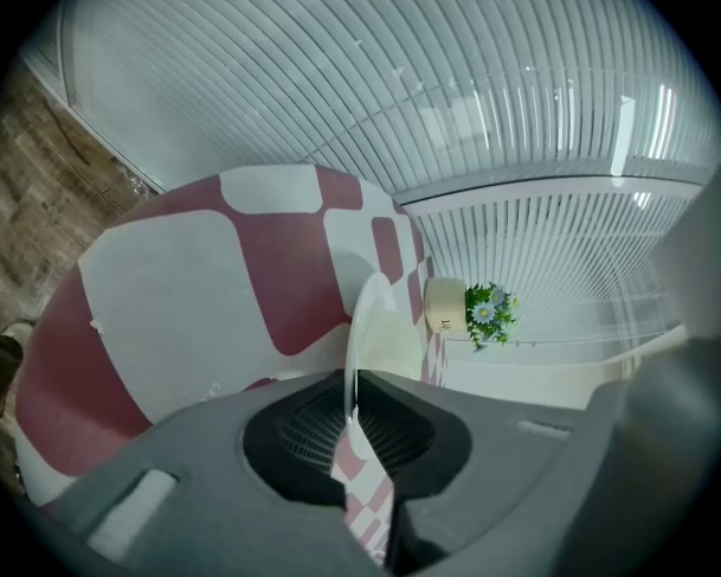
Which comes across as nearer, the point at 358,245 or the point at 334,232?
the point at 334,232

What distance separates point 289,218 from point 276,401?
0.104 m

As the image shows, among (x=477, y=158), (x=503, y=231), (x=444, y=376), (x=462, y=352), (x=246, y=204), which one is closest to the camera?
(x=246, y=204)

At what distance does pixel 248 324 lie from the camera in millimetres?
82

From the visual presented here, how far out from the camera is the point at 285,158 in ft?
0.978

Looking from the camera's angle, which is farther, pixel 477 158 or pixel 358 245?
pixel 477 158

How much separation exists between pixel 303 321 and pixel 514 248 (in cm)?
48.0

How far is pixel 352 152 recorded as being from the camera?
26.9cm

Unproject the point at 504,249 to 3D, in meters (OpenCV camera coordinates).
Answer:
(0.349, -0.094, 0.357)

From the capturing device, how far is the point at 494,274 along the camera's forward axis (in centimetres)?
44.8

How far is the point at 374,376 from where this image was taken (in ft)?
0.316

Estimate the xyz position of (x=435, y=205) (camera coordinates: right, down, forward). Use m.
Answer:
(0.131, -0.146, 0.283)

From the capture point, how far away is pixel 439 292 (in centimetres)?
32.2

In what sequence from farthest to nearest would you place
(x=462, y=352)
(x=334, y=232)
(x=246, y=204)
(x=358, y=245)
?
(x=462, y=352), (x=358, y=245), (x=334, y=232), (x=246, y=204)

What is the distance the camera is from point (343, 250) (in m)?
0.148

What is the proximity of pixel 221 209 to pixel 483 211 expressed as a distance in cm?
40.5

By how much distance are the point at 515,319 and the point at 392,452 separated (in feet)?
0.883

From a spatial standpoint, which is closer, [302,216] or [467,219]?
[302,216]

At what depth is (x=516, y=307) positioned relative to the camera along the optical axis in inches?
8.69

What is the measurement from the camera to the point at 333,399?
9.1 cm

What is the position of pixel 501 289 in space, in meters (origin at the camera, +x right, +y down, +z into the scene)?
(0.220, 0.002, 0.237)

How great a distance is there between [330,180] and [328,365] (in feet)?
0.490

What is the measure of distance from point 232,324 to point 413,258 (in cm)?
27.7
